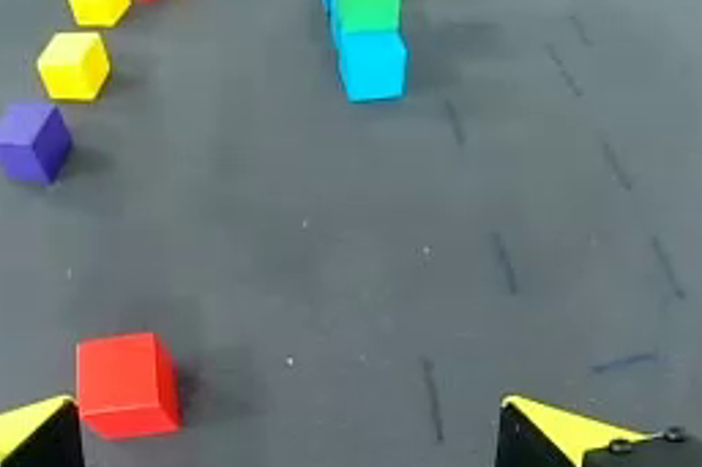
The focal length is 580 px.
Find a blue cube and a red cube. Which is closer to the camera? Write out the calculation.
Blue cube: at (375, 58), depth ≈ 29.2 cm
Red cube: at (124, 380), depth ≈ 18.8 cm
Comparison: 18.8 < 29.2
Closer: red cube
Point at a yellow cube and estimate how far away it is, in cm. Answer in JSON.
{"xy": [77, 61], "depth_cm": 30.3}
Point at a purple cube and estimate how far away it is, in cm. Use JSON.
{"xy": [28, 140], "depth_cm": 26.3}
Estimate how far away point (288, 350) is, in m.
0.225
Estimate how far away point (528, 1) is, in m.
0.372
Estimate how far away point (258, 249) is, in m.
0.255
